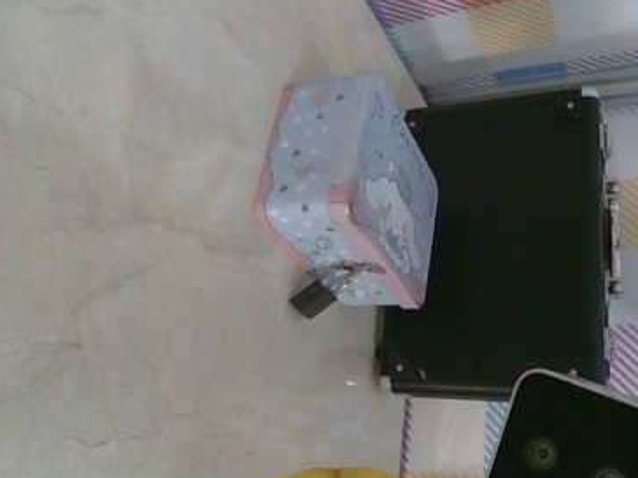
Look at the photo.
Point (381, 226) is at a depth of five hundred sixteen millimetres.
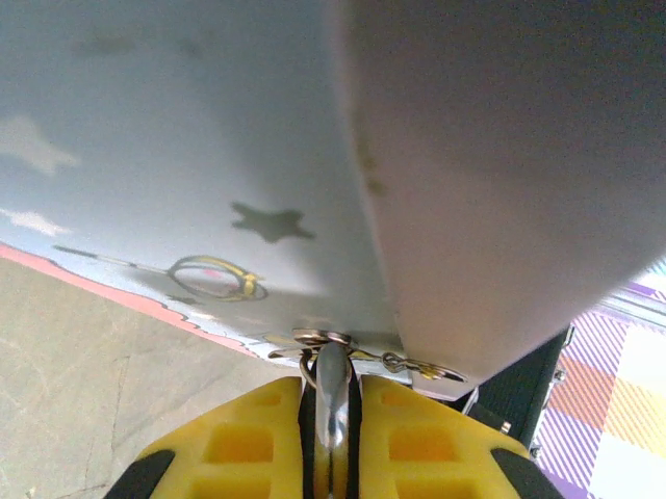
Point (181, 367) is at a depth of one hundred seventy-seven millimetres.
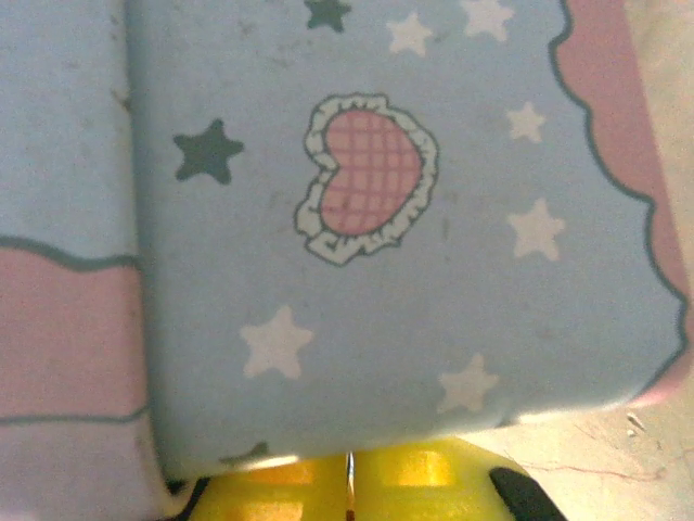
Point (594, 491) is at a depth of one hundred six millimetres.
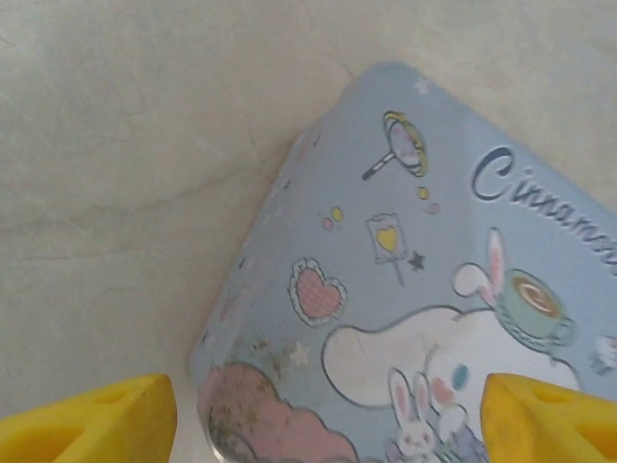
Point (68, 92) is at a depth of one hundred eighty millimetres.
